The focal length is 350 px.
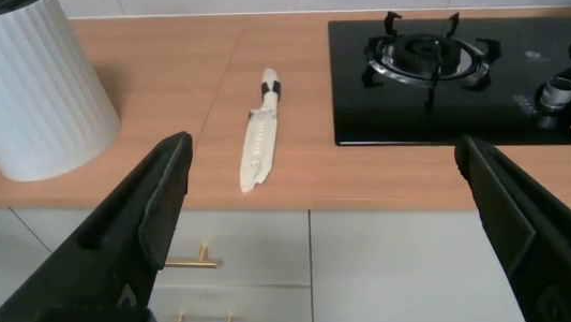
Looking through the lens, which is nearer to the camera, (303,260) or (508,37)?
(303,260)

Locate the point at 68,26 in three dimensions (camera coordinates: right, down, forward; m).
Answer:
(-0.261, -0.162, 0.425)

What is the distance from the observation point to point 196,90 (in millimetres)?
556

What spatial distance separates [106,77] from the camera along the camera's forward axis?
61.0 centimetres

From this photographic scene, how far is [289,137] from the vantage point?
1.487ft

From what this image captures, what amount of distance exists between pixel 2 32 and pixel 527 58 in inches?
28.41

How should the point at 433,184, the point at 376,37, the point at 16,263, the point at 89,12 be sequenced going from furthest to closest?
1. the point at 89,12
2. the point at 376,37
3. the point at 16,263
4. the point at 433,184

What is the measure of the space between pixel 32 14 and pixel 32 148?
14.5 cm

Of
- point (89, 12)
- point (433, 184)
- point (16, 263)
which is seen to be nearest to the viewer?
point (433, 184)

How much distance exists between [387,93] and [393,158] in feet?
0.457

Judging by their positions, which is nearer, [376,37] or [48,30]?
[48,30]

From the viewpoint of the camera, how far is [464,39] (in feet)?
2.013

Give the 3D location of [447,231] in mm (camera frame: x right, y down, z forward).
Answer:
(181, 79, 382)

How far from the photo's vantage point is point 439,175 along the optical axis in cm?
38.7

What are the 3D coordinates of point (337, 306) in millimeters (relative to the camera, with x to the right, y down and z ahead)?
(84, 230, 552)

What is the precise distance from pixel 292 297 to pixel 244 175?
24.5 centimetres

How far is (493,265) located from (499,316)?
0.183 m

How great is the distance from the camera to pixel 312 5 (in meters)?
0.786

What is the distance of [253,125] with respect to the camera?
0.459 m

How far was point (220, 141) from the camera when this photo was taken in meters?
0.457

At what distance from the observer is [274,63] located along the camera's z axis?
607 millimetres

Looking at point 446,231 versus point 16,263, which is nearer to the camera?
point 446,231

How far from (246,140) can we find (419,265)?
0.894 feet
